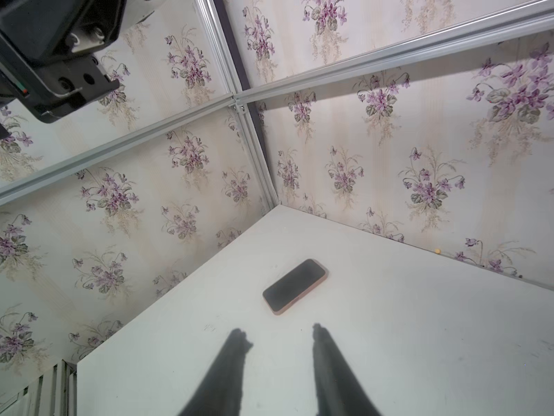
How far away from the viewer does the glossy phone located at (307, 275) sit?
557mm
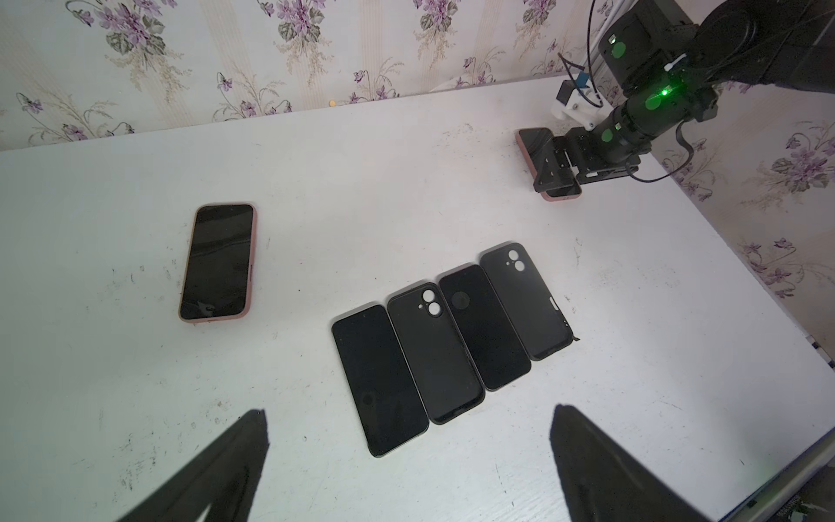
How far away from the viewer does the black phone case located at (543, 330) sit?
396mm
